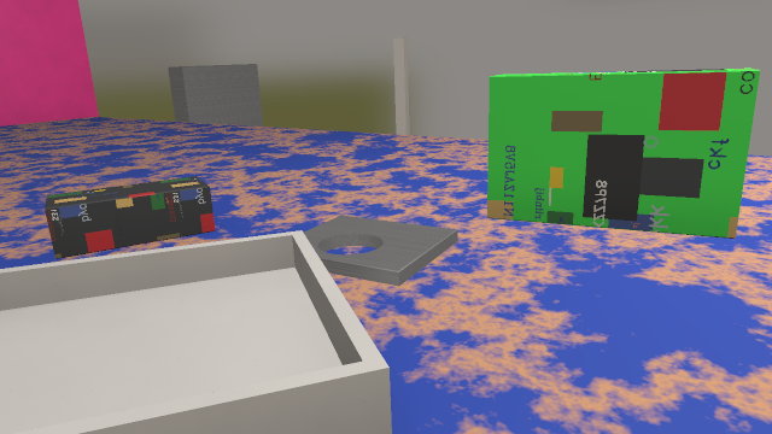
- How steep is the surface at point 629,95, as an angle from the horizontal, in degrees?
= 90
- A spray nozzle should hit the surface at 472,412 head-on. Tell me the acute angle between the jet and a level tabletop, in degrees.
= 90
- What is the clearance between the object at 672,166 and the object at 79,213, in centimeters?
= 20.5
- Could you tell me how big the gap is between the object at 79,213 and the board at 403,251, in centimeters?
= 8.1
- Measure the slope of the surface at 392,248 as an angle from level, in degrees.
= 0
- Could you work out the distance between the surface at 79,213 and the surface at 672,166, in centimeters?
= 39.0
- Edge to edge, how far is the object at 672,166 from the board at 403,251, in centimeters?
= 6.0
